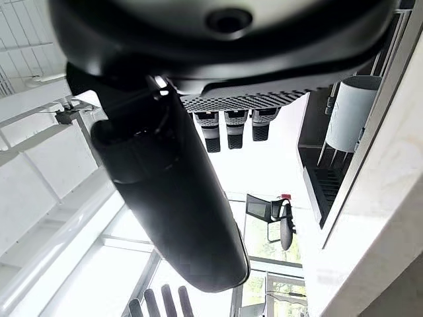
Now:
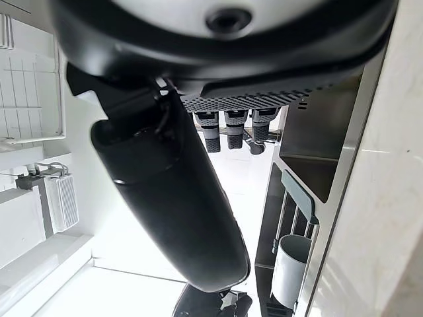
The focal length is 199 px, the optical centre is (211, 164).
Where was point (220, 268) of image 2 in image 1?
on the gripper
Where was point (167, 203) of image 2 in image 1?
on the gripper
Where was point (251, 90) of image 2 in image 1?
on the gripper
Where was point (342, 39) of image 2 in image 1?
on the gripper
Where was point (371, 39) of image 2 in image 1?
on the gripper
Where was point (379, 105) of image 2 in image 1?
out of view
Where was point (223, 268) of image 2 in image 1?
on the gripper
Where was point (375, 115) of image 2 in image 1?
out of view
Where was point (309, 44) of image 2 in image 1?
on the gripper
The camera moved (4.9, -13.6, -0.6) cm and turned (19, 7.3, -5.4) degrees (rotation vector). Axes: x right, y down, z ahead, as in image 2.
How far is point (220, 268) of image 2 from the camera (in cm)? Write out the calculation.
In image 1: it moves with the camera, so can't triangulate
Depth ≈ 8.1 cm
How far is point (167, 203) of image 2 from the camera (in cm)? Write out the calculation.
In image 1: it moves with the camera, so can't triangulate
Depth ≈ 6.4 cm
